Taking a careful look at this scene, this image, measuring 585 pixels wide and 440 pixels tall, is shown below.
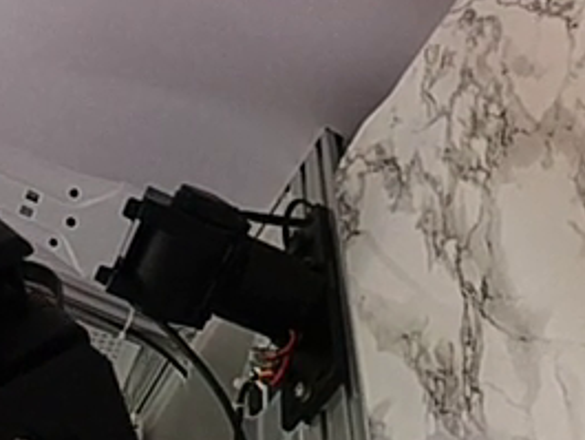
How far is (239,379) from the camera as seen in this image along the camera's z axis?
626 mm

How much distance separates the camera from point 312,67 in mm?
689

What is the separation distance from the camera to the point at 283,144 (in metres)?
0.738

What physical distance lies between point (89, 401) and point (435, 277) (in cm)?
30.9

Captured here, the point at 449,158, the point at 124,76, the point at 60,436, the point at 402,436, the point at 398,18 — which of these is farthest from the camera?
the point at 124,76

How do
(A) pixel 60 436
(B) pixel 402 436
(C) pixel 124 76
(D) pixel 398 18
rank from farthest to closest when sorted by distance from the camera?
1. (C) pixel 124 76
2. (D) pixel 398 18
3. (B) pixel 402 436
4. (A) pixel 60 436

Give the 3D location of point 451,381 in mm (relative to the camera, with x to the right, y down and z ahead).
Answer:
(77, 78, 358)

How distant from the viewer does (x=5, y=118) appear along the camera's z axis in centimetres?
73.0

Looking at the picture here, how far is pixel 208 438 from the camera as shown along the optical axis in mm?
647

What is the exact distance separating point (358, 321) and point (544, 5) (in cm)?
23.0

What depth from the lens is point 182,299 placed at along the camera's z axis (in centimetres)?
49.2

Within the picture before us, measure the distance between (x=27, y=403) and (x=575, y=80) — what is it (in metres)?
0.325

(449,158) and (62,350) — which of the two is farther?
(449,158)

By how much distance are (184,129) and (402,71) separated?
0.706 ft

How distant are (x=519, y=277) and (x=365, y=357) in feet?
0.451

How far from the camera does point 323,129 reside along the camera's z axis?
72.5 cm

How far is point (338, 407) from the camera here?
1.489 ft

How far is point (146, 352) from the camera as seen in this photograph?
3.385ft

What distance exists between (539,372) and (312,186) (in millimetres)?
410

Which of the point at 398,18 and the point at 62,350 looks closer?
the point at 62,350

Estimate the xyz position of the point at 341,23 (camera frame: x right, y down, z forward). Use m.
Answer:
(0.041, -0.175, 0.663)

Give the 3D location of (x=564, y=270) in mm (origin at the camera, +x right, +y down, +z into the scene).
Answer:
(118, 21, 316)

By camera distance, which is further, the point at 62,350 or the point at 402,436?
the point at 402,436
